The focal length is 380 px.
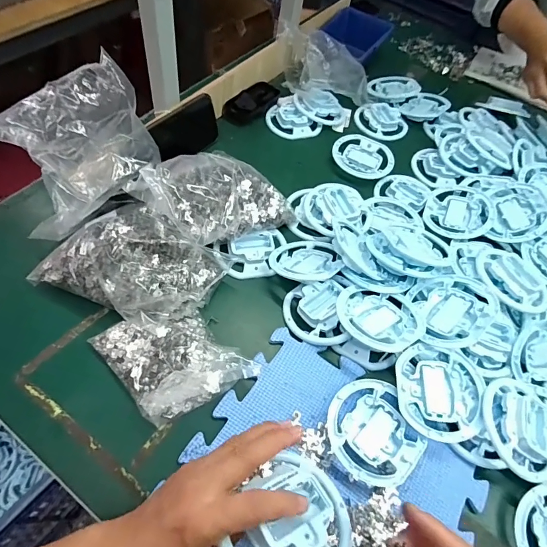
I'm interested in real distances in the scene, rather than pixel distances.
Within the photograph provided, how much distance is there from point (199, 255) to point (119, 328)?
5.17 inches

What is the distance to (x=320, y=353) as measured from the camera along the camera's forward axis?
475mm

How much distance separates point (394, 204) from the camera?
23.88 inches

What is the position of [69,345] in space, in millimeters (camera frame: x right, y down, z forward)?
(-237, 84, 439)

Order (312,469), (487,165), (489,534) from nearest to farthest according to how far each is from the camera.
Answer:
(312,469) < (489,534) < (487,165)

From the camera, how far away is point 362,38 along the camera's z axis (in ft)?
2.726

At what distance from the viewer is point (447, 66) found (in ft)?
2.873

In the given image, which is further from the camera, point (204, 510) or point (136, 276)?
point (136, 276)

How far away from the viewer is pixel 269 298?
531 mm

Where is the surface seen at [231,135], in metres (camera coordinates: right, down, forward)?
(-0.074, -0.243, 0.666)

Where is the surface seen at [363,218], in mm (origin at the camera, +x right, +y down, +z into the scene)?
(137, -84, 573)

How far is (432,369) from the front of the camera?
0.438 metres

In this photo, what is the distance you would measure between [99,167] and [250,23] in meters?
1.262

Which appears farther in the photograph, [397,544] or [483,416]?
[483,416]

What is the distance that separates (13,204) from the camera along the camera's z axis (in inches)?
20.91

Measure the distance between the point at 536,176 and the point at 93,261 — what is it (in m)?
0.688

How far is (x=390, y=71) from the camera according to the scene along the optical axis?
0.859m

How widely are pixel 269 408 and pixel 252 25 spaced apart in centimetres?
148.9

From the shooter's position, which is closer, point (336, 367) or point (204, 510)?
point (204, 510)

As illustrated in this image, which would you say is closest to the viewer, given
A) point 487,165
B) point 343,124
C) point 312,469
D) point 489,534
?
point 312,469

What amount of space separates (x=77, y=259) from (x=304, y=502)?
0.355 meters

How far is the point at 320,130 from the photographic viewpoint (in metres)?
0.703

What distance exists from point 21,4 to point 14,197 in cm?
59.2
